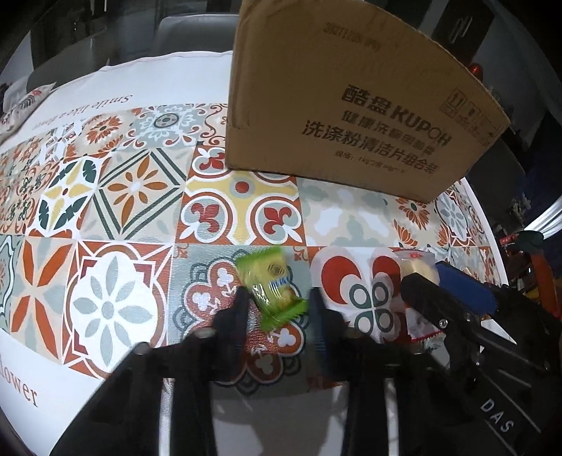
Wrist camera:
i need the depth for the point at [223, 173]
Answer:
0.167 m
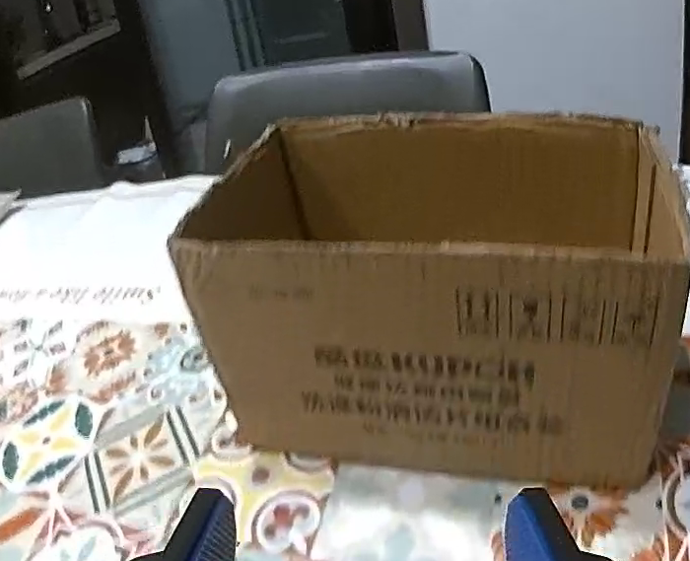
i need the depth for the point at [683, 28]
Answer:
1.127 m
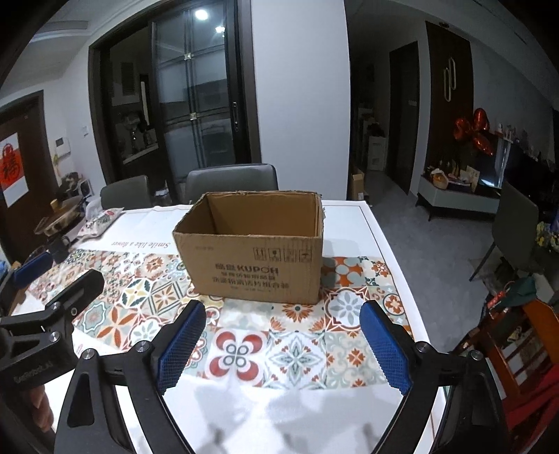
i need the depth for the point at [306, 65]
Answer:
0.993 m
